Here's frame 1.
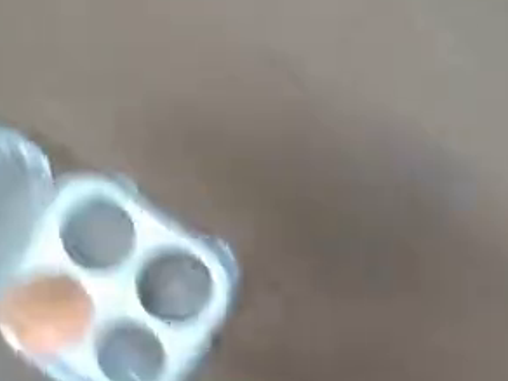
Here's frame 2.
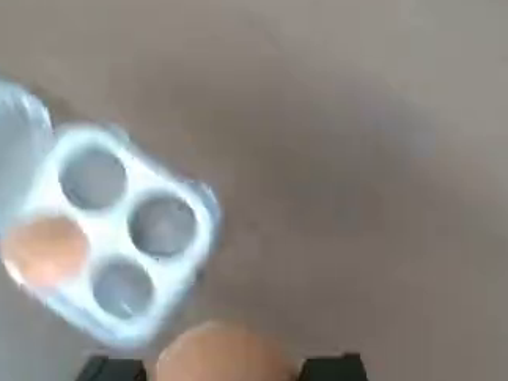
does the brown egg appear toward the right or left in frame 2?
left

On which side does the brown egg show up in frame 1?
left

